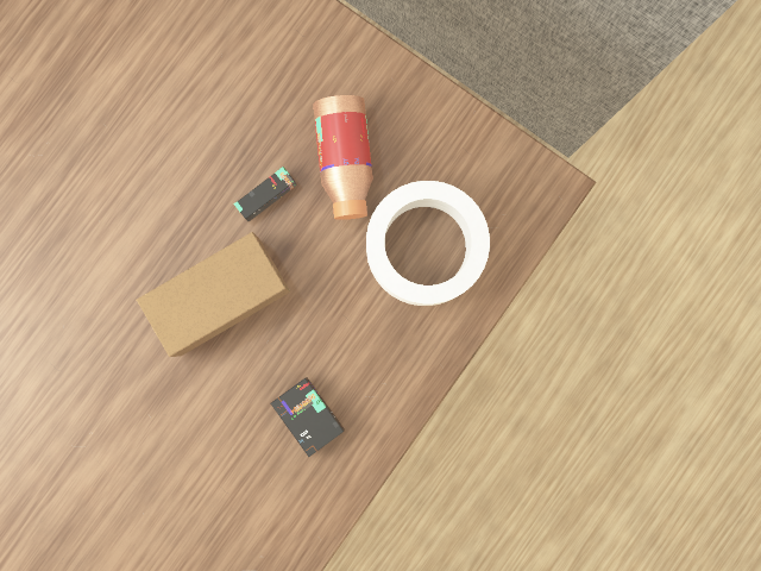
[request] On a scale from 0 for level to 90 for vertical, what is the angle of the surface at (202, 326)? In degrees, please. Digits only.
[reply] 1
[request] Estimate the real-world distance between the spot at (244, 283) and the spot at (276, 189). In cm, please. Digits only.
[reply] 9.5
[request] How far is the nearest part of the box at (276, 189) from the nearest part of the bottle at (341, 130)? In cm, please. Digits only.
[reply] 2.3
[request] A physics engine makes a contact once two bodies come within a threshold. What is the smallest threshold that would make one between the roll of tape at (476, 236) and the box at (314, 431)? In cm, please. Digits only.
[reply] 10.7
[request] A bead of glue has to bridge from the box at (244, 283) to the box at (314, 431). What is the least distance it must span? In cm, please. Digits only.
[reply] 7.5
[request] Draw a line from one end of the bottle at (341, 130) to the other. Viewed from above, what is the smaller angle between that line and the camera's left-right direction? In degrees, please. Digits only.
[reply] 84
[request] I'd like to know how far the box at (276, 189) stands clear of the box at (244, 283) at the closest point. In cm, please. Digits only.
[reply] 1.8
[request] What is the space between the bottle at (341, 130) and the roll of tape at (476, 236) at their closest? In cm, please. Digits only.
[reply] 0.5
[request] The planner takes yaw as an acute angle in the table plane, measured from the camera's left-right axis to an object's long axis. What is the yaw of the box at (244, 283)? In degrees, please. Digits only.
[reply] 31
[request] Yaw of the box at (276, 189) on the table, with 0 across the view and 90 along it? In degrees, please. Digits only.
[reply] 38
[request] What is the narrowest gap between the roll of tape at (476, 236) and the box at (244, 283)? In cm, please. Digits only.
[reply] 7.6
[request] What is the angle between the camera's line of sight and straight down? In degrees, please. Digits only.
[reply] 4
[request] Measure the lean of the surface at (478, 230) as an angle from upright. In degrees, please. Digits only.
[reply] 90
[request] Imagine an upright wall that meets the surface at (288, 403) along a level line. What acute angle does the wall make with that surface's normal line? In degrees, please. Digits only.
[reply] 0
